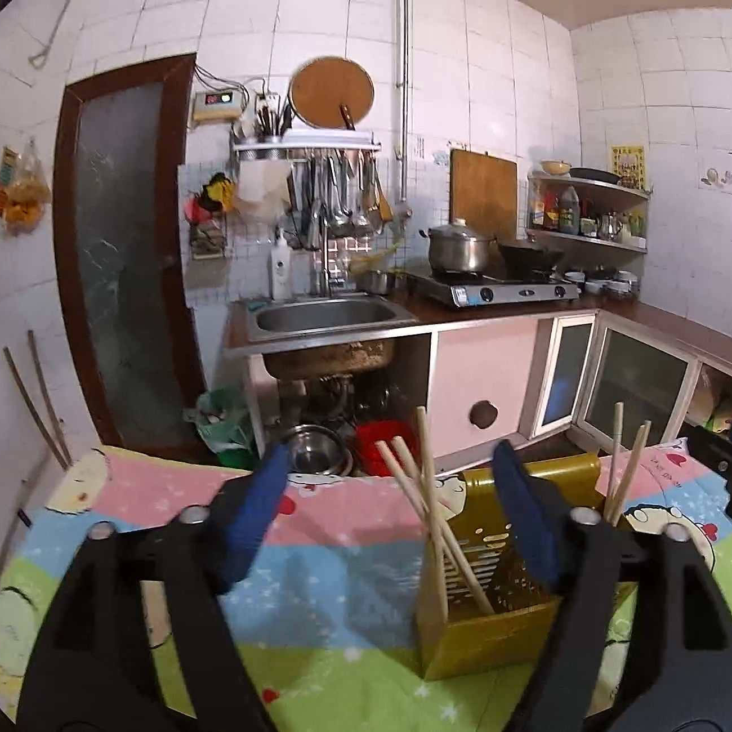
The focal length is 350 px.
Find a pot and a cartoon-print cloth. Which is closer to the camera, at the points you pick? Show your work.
Pot: at (458, 248), depth ≈ 121.9 cm
Cartoon-print cloth: at (331, 563), depth ≈ 29.2 cm
Comparison: 29.2 < 121.9
Closer: cartoon-print cloth
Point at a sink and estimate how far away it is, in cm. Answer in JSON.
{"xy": [326, 315], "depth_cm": 115.0}
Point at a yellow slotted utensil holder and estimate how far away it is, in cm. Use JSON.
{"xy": [492, 619], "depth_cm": 13.9}
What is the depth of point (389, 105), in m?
1.25
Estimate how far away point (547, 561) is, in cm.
6.6
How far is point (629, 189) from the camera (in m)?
1.39
